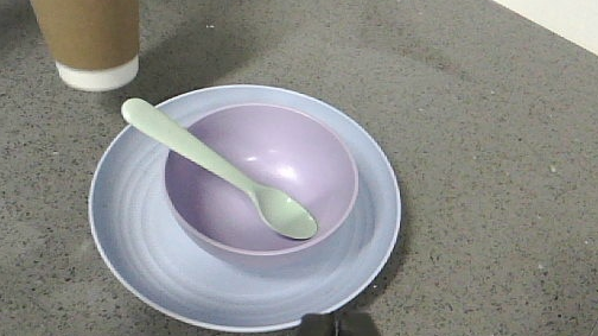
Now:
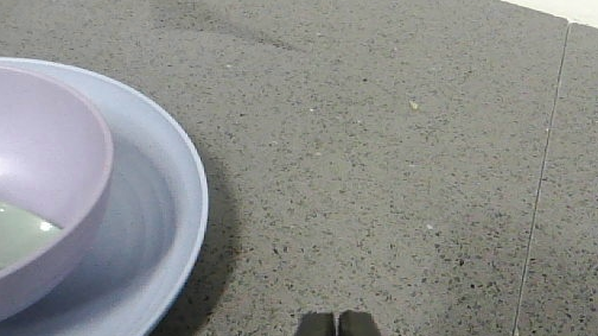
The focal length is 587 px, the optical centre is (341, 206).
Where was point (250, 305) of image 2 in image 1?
[410, 289]
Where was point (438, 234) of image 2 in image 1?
[545, 273]
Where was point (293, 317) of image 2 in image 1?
[436, 304]
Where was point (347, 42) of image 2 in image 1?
[513, 103]
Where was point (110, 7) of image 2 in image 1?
[346, 45]
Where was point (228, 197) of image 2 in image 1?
[406, 212]
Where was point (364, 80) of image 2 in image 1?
[519, 139]
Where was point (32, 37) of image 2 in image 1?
[293, 63]
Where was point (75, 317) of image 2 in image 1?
[312, 270]
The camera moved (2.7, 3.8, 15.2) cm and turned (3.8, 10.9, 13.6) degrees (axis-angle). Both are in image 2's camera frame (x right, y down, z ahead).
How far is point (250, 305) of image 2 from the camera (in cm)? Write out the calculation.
Same point in image 1: (410, 289)
Lens distortion: small
Corrected for the turn = (410, 289) rotated by (-3.8, -10.9, -13.6) degrees = (321, 323)
Shift in x = 321 - 250 = 71 px
Pixels from centre = 321 - 341 = -20 px
Depth = (focal length * move right - pixels from centre * move ahead) / shift = (587 * 2.7 - (-20) * 15.2) / 71 = (1584.9 - (-304)) / 71 = 1888.9 / 71 = 26.6 cm
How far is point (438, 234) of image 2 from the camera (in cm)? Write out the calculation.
Same point in image 1: (545, 273)
Lens distortion: small
Corrected for the turn = (545, 273) rotated by (-3.8, -10.9, -13.6) degrees = (442, 273)
Shift in y = 273 - 234 = 39 px
Pixels from centre = 273 - 206 = 67 px
Depth = (focal length * move down - pixels from centre * move ahead) / shift = (587 * 3.8 - 67 * 15.2) / 39 = (2230.6 - 1018.4) / 39 = 1212.2 / 39 = 31.1 cm
